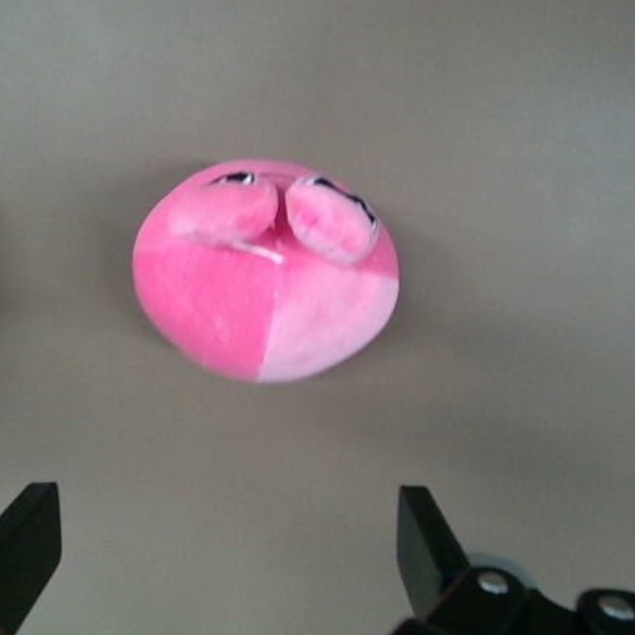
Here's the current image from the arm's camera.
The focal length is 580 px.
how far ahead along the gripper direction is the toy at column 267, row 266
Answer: 18.1 centimeters
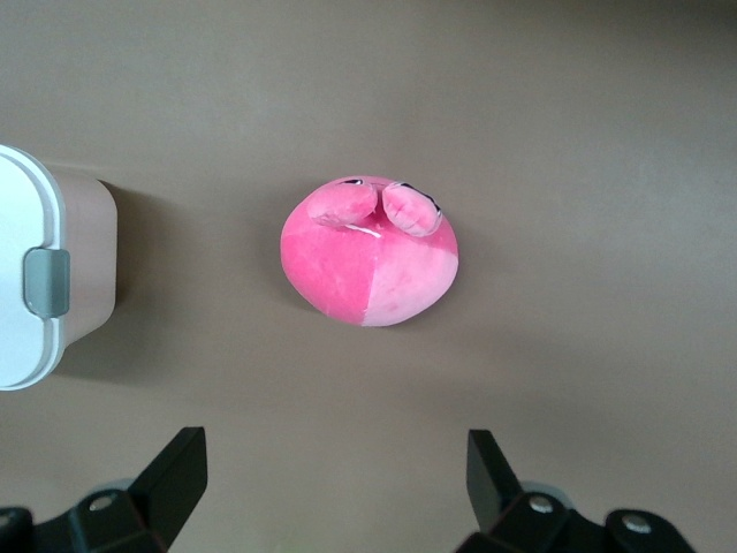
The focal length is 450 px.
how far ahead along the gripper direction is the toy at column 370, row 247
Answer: 25.0 centimeters
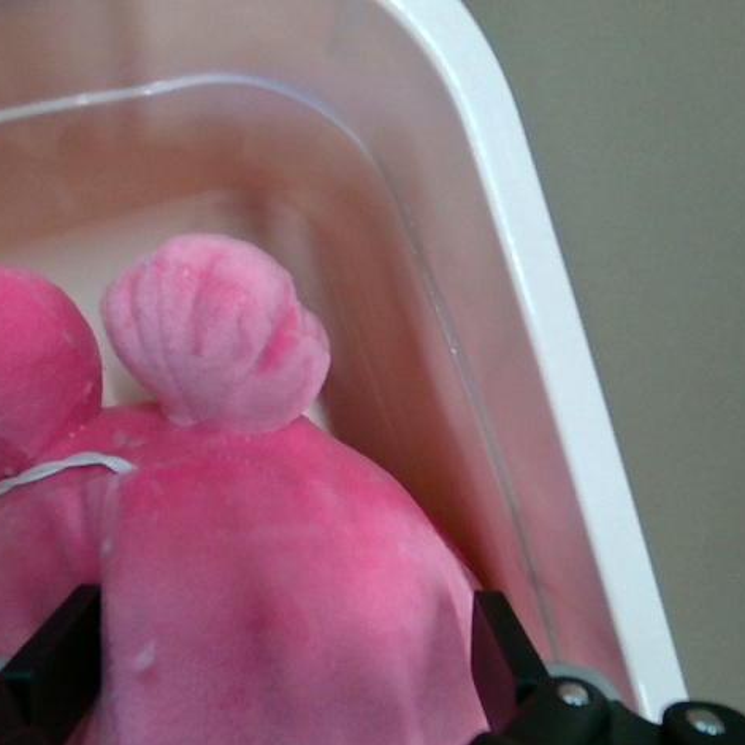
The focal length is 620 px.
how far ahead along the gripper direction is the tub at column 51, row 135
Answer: 3.3 centimeters
